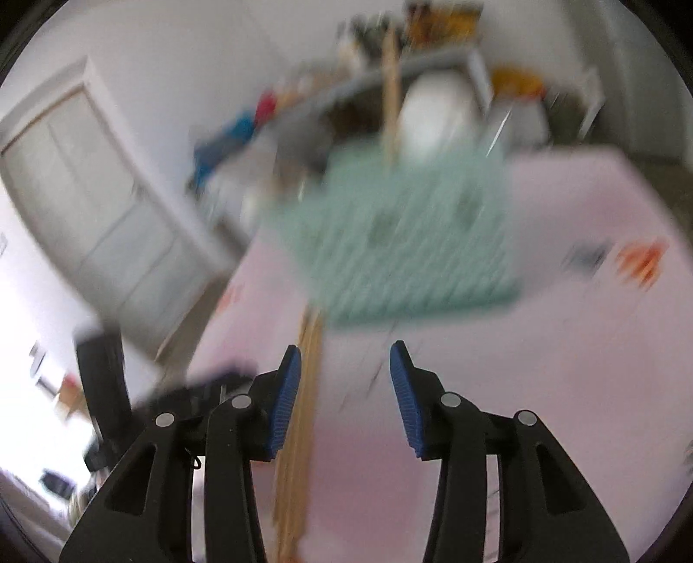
Of the pair the spot at (x=439, y=338) and the spot at (x=219, y=235), the one farther out is the spot at (x=219, y=235).
Of the pair the spot at (x=284, y=168) and the spot at (x=364, y=187), the one farther out is the spot at (x=284, y=168).
Along the camera's viewing axis, the spot at (x=208, y=289) is 1778 millimetres out.
In the real scene, the spot at (x=364, y=187) and the spot at (x=417, y=256) are separated by 62 millimetres, point to point.
Of the two, the spot at (x=417, y=256) and the spot at (x=361, y=104), the one nearest the camera is the spot at (x=417, y=256).
The distance of the spot at (x=219, y=235) from the spot at (x=284, y=168) is about 802 millimetres.
